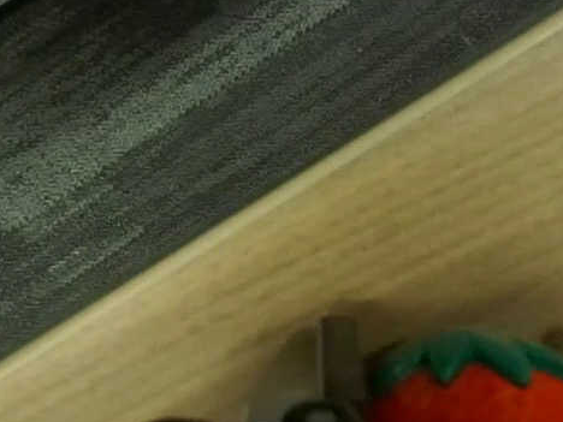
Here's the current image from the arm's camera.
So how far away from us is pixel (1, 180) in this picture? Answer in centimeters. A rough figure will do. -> About 124 cm.
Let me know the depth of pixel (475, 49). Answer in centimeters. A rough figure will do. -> The camera is 124 cm from pixel (475, 49).
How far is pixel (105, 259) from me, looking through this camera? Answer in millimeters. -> Looks like 1267 mm.
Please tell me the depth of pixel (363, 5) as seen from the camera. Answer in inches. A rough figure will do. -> The depth is 48 in.
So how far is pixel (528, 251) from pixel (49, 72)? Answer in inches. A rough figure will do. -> It comes to 44 in.
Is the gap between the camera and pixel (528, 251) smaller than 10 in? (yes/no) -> Yes
